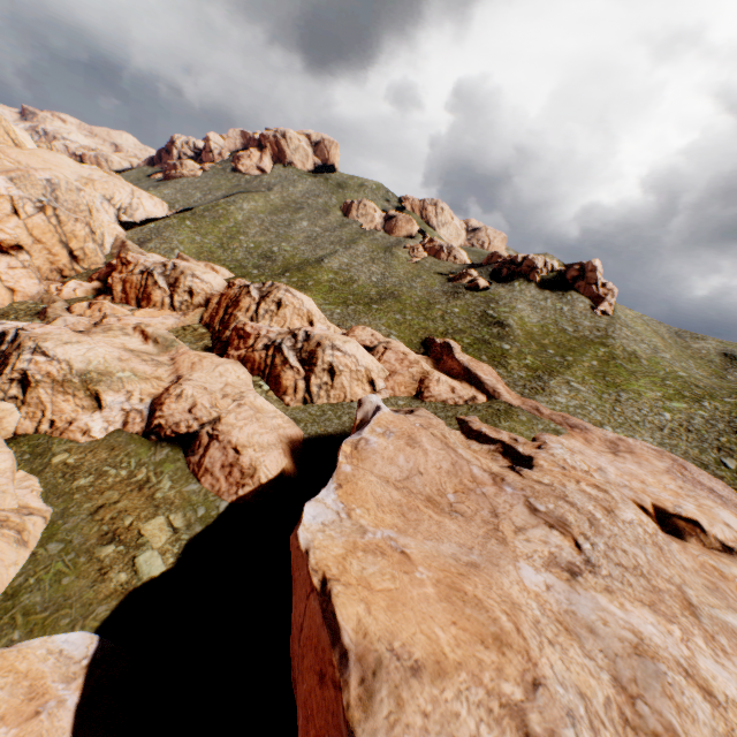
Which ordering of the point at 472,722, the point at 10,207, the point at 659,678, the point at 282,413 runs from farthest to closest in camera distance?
the point at 10,207
the point at 282,413
the point at 659,678
the point at 472,722

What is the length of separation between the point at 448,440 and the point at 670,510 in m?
15.7

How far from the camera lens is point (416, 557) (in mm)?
15156

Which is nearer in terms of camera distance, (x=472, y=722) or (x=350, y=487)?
(x=472, y=722)

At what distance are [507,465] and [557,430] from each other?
14.1 metres

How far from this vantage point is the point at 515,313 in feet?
211

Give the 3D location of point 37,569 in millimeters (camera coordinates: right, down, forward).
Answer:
(-18685, 11341, 20797)

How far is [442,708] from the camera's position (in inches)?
383

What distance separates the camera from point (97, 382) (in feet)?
106

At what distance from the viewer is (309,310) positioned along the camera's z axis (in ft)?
171

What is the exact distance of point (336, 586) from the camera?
12.5 meters

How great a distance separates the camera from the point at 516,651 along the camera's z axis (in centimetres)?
1173

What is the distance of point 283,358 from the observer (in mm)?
39688

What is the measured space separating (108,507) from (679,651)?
31.6m

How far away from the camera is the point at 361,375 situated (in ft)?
134

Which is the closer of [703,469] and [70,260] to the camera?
[703,469]

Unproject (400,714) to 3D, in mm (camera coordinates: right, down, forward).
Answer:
(791, 8642, 9203)

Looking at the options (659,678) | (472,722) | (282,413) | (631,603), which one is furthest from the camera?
(282,413)

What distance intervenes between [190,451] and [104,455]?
6.38 m

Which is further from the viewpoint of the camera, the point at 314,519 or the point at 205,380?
the point at 205,380

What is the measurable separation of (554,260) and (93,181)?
94.1 m

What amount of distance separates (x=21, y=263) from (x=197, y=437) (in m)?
49.0

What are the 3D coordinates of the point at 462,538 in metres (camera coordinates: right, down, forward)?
(4.56, 8.25, 17.89)
